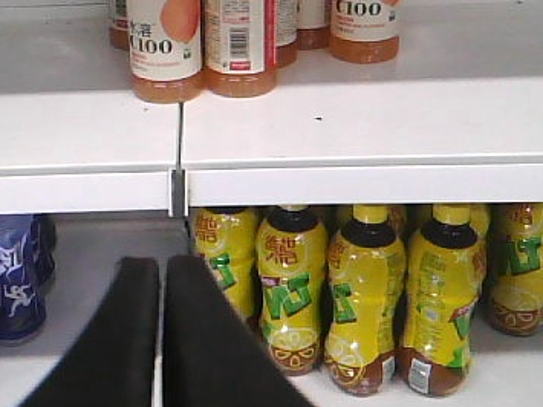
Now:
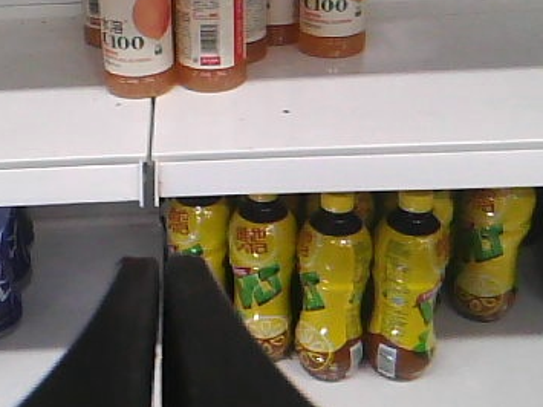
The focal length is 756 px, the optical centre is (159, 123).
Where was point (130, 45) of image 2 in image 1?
[158, 48]
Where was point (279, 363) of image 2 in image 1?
[306, 375]
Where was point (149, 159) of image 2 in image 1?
[178, 167]
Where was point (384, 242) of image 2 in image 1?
[419, 254]
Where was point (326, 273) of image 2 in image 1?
[358, 285]
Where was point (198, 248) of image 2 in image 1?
[224, 257]
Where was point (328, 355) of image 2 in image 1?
[359, 369]
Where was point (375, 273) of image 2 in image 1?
[409, 286]
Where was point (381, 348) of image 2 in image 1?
[414, 363]
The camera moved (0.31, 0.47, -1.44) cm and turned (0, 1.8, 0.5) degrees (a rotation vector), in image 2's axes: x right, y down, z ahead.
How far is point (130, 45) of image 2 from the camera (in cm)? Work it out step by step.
Same point in image 1: (158, 48)
Lens distortion: small
Without the rotation = (158, 48) rotated by (0, -1.8, -0.5) degrees = (134, 48)
Disparity in x = 134 − 130 = 4 px, too small to triangulate
Depth by eye ≈ 64.5 cm
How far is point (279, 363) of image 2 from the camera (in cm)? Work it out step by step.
Same point in image 1: (306, 375)
Lens distortion: small
Without the rotation = (306, 375) rotated by (0, -1.8, -0.5) degrees = (284, 372)
Disparity in y = 372 − 363 = 9 px, too small to triangulate
Depth by eye ≈ 77.5 cm
